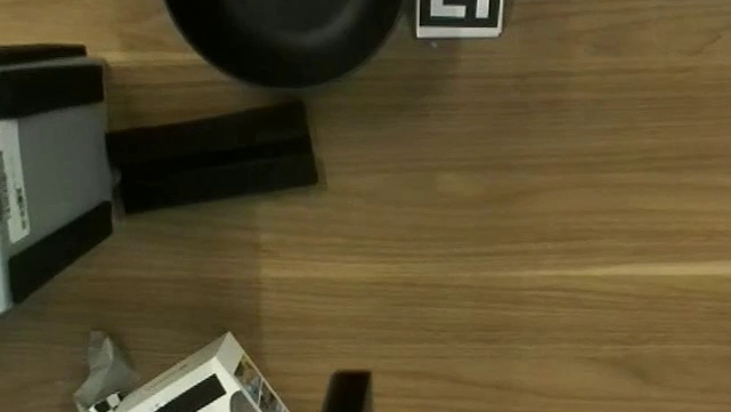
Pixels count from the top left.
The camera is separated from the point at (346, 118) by 0.678 m.
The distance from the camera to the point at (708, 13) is 0.643 m.
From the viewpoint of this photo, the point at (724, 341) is 0.698 m away.
